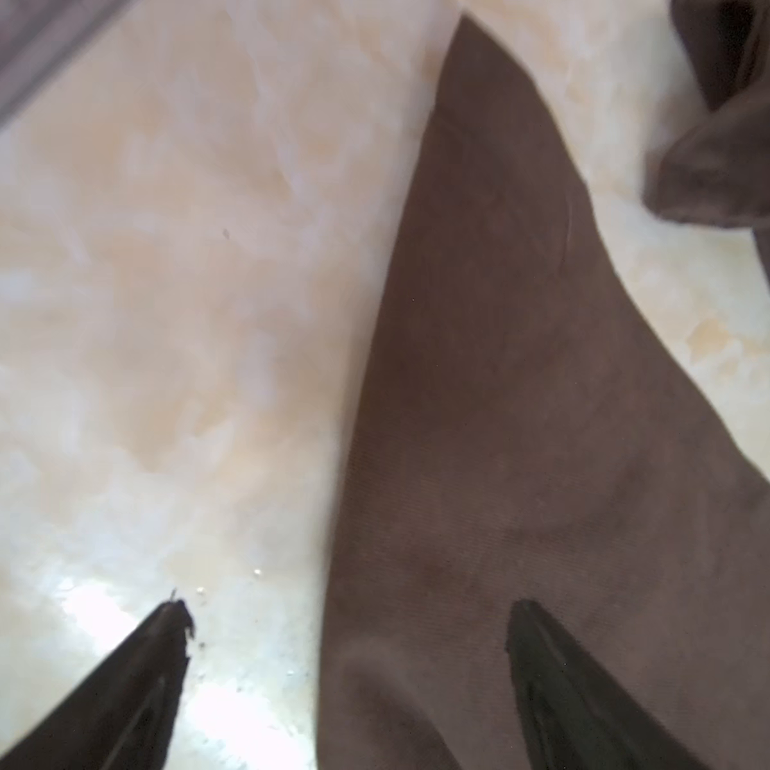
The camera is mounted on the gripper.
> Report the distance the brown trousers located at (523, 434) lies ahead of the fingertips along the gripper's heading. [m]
0.081 metres
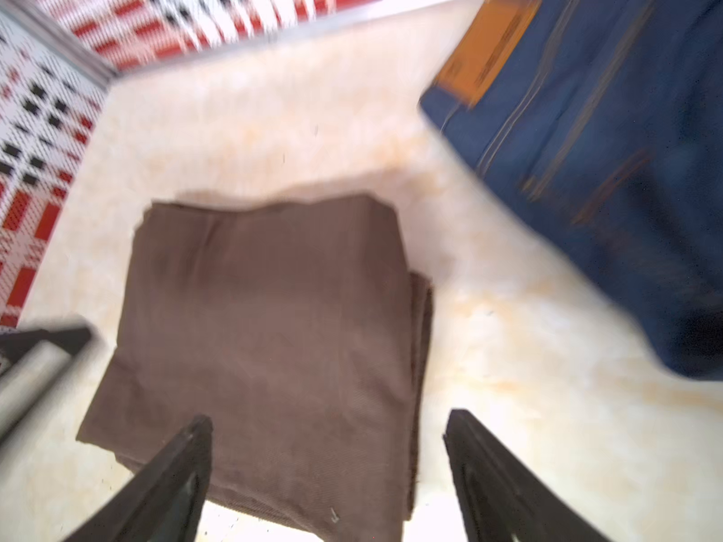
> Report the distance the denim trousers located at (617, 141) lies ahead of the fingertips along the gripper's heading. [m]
0.122 metres
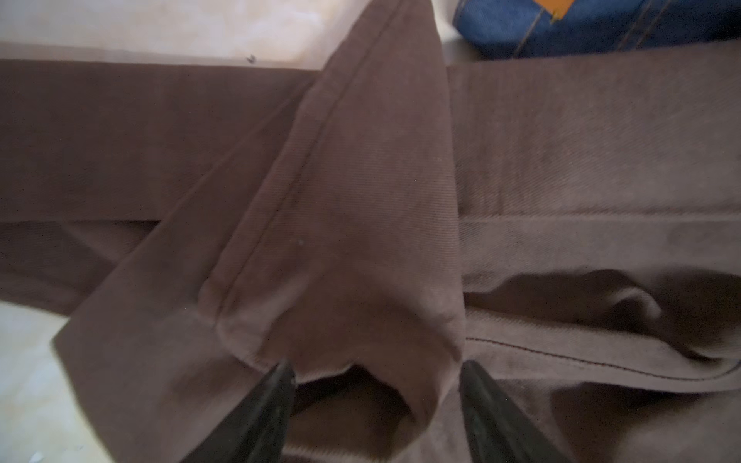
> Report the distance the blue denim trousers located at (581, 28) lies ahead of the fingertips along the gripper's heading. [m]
0.102 metres
